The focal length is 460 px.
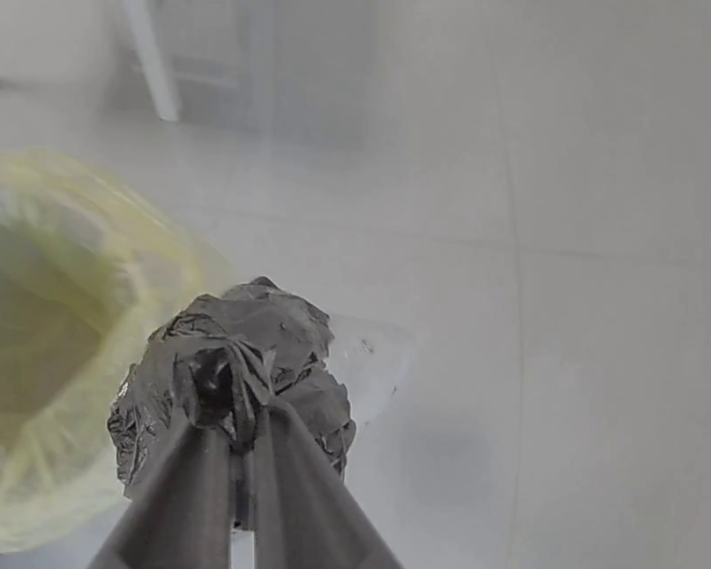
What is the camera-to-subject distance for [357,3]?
25.79 inches

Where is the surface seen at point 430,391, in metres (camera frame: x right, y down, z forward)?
(0.087, 0.121, 0.540)

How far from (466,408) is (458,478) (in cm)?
7.8

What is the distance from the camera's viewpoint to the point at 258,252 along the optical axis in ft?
1.75

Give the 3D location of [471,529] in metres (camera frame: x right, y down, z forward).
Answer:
(0.138, 0.277, 0.515)

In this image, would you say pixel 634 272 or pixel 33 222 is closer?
pixel 33 222

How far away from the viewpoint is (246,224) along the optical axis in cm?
53.9

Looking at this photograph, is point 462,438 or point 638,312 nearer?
point 462,438

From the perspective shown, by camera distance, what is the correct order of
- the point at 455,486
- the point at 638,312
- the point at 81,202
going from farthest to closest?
the point at 638,312 → the point at 455,486 → the point at 81,202

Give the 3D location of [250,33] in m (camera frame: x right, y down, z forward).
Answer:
(-0.147, -0.375, 0.605)

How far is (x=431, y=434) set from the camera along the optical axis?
0.53 meters

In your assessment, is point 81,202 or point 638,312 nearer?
point 81,202

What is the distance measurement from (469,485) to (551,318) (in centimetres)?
22.1

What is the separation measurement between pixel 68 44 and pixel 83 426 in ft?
1.99

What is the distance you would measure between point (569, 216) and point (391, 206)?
25.8cm

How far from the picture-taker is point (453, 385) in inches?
21.53

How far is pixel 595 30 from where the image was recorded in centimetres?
74.4

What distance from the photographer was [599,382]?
583 mm

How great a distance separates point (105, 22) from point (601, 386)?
0.88m

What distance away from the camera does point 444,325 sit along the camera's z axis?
559 mm

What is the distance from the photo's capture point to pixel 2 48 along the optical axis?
51.6 cm

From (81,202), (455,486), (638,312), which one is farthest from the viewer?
(638,312)

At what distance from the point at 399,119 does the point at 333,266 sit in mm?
231
